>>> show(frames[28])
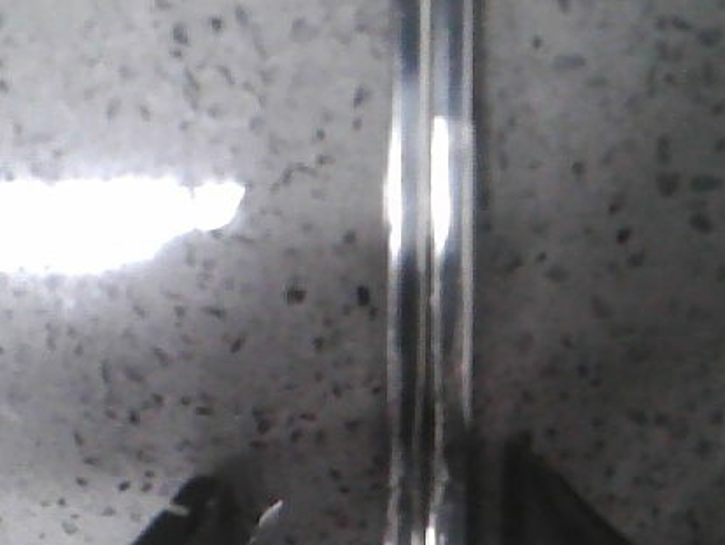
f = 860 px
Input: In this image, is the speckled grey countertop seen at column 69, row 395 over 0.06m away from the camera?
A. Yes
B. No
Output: A. Yes
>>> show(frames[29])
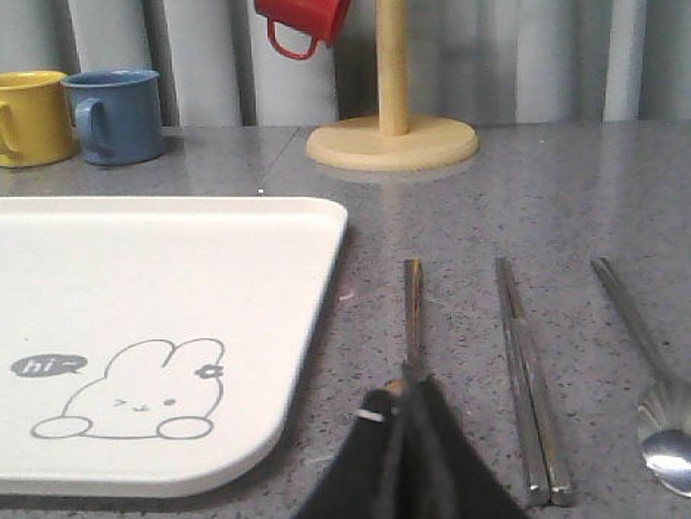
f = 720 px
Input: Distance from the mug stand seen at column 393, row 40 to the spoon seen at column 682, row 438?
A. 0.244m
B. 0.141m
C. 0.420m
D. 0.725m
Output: C. 0.420m
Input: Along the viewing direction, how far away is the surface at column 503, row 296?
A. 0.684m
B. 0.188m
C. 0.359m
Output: C. 0.359m
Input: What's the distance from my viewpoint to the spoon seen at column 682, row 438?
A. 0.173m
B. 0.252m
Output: B. 0.252m
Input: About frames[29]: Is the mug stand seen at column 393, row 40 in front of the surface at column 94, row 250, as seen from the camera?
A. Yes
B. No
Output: B. No
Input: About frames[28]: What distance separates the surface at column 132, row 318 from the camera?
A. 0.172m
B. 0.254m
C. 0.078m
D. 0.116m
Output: D. 0.116m
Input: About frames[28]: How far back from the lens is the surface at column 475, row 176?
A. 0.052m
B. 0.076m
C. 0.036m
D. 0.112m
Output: D. 0.112m
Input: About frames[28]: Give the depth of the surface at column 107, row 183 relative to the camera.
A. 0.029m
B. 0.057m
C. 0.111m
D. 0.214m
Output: C. 0.111m
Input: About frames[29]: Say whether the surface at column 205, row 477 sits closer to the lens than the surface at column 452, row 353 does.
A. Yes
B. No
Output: A. Yes
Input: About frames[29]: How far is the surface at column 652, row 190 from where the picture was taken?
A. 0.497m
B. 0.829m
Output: A. 0.497m
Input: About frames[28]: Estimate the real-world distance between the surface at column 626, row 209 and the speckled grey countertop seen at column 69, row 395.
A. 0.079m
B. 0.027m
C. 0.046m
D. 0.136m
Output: A. 0.079m
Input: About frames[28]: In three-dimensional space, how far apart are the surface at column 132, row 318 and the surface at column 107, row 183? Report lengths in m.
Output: 0.018m
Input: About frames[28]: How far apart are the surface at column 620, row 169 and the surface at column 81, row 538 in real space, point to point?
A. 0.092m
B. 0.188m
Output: A. 0.092m
